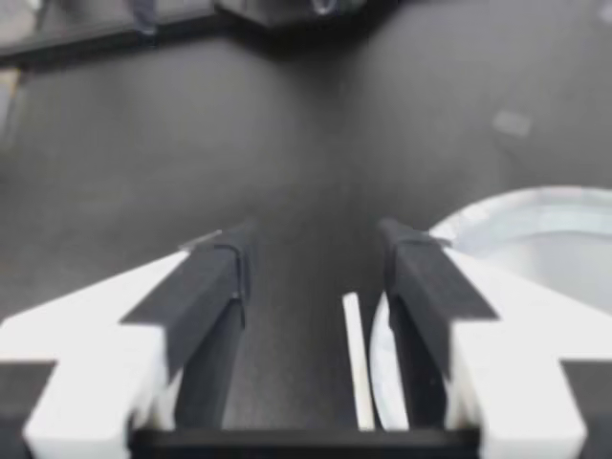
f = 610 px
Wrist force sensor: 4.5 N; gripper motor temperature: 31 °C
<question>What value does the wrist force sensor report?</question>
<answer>4.5 N</answer>
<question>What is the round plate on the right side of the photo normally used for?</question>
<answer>It is normally used for holding or serving food.</answer>
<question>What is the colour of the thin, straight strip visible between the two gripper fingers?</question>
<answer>White or off-white</answer>
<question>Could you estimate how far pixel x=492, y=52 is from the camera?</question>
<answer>~547 mm</answer>
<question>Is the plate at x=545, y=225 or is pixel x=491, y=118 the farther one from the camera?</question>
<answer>Pixel x=491, y=118</answer>
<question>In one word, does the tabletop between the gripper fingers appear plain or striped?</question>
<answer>Plain</answer>
